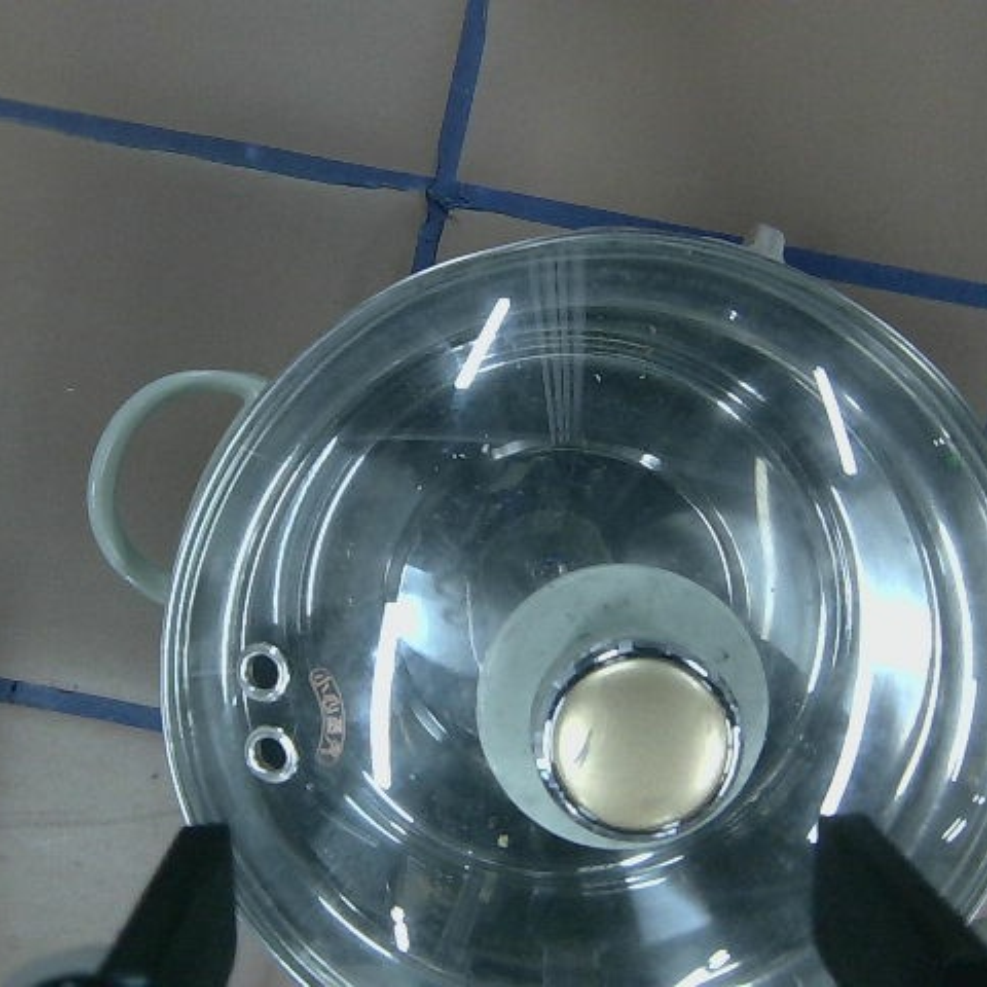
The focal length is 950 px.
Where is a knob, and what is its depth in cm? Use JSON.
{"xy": [640, 735], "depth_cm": 20.2}
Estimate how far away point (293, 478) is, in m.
0.27
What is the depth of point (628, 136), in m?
0.38
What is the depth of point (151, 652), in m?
0.40
